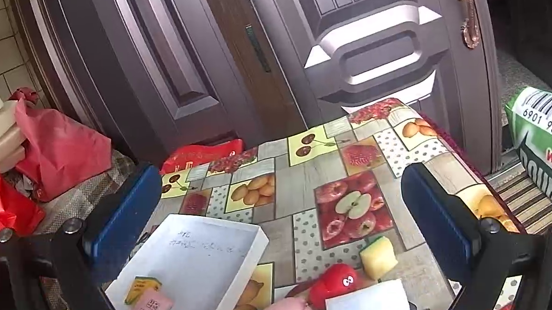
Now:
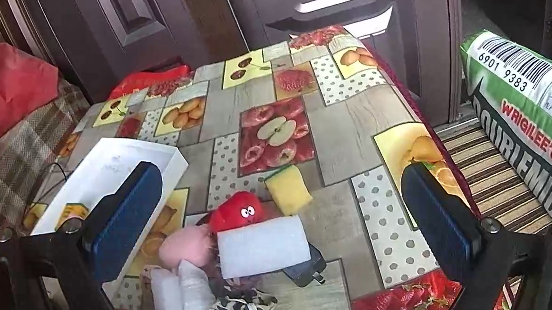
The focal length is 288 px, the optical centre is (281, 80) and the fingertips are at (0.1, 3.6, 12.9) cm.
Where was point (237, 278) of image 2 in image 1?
out of view
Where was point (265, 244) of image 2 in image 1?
[373, 306]
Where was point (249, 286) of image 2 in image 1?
out of view
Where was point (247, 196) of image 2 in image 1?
[345, 267]
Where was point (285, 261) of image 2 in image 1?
out of view
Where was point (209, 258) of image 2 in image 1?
out of view
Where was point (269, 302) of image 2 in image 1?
out of view
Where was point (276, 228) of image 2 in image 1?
[380, 291]
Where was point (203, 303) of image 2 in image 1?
out of view
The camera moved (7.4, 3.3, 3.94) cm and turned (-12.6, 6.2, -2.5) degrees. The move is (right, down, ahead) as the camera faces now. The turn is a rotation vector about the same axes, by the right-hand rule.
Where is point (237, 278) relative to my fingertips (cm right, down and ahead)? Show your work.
Match in image 1: out of view, so can't triangulate
Estimated depth: about 23.7 cm
Right of the camera: about -4.4 cm
Down from the camera: about 20.0 cm
Offset = (right, down, depth) - fingertips = (-4.4, 20.0, 23.7) - (0.1, 3.6, 12.9) = (-4.5, 16.4, 10.8) cm
Between the fingers? no
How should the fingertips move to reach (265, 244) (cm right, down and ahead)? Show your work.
Match in image 1: (373, 306)
Lens distortion: too large to triangulate
Estimated depth: about 23.8 cm
Right of the camera: about -1.5 cm
Down from the camera: about 15.5 cm
Offset = (right, down, depth) - fingertips = (-1.5, 15.5, 23.8) - (0.1, 3.6, 12.9) = (-1.6, 11.9, 10.9) cm
Between the fingers? no
